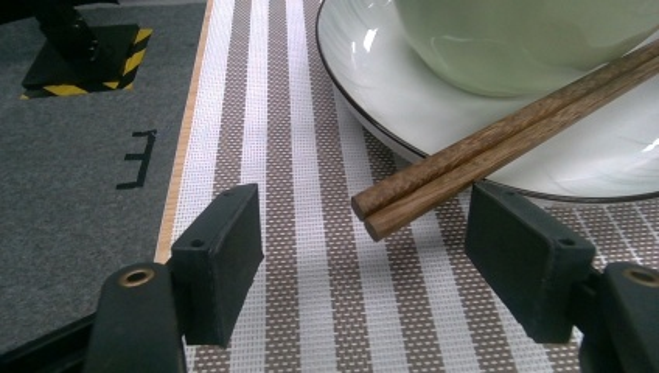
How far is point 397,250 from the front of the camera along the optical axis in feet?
0.417

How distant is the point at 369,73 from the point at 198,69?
9.5cm

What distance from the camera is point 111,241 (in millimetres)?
779

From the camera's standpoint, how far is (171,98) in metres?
1.033

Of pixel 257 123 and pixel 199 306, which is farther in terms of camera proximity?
pixel 257 123

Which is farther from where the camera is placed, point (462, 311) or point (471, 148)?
point (462, 311)

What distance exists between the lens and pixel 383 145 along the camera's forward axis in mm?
155

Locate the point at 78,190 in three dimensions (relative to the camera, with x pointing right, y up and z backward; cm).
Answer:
(-64.5, -1.1, -85.6)

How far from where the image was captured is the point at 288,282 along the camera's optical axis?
4.75 inches

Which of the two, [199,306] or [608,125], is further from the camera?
[608,125]

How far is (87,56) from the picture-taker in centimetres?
113.0

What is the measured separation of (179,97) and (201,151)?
39.56 inches

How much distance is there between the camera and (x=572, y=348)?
0.106 metres

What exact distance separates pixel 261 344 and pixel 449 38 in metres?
0.128

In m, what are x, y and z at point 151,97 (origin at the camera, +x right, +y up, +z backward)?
(-0.553, 0.276, -1.037)

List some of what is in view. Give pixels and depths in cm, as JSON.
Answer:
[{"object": "white plate", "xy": [372, 86], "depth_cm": 16.2}, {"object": "pale green bowl", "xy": [529, 39], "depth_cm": 11.1}, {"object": "grey-and-white striped woven placemat", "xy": [311, 296], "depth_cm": 11.8}]

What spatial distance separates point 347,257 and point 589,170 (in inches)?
4.16

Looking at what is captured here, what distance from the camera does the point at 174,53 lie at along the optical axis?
1.152m
